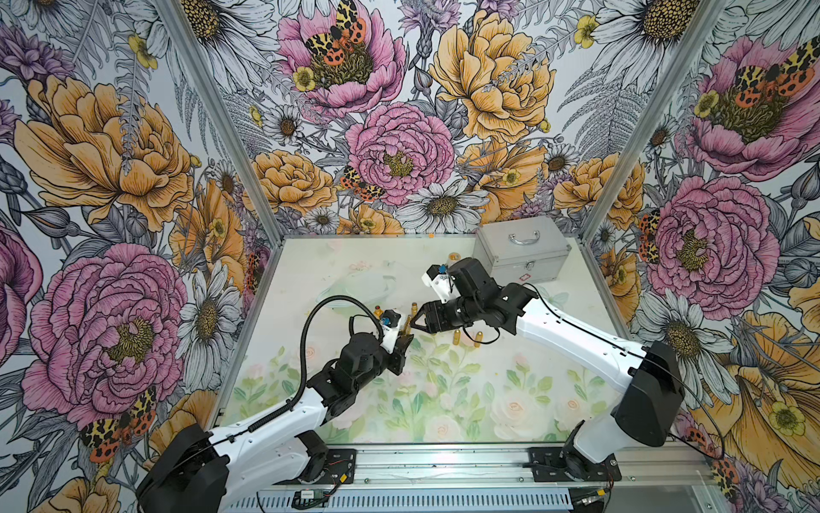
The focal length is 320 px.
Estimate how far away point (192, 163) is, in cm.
81.1
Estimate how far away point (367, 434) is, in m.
0.799
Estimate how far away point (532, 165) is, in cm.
104.7
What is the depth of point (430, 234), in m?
1.283
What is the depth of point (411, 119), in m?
0.933
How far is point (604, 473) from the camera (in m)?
0.742
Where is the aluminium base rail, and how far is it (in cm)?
(446, 479), 76.8 cm
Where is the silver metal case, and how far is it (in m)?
(538, 246), 1.004 m
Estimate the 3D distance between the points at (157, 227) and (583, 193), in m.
1.229
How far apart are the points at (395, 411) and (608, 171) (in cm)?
99.8
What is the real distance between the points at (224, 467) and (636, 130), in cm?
123.0
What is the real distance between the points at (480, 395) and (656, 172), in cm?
79.2
